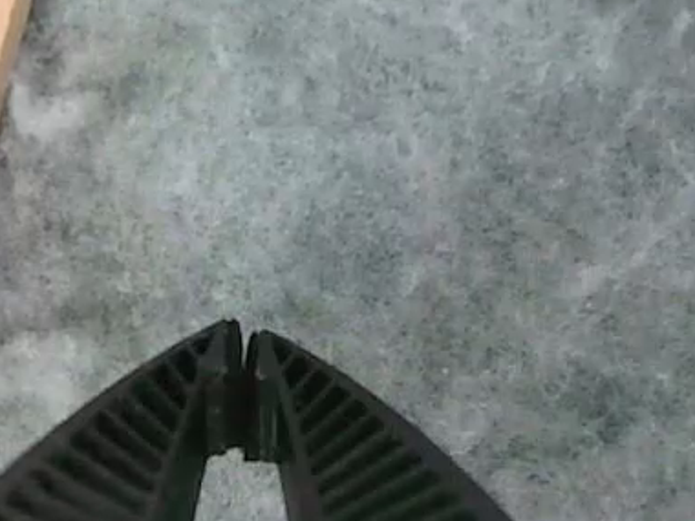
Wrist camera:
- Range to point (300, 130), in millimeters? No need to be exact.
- 146 mm
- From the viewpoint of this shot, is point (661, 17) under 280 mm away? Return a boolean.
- true
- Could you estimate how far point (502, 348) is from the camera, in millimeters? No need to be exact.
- 154 mm
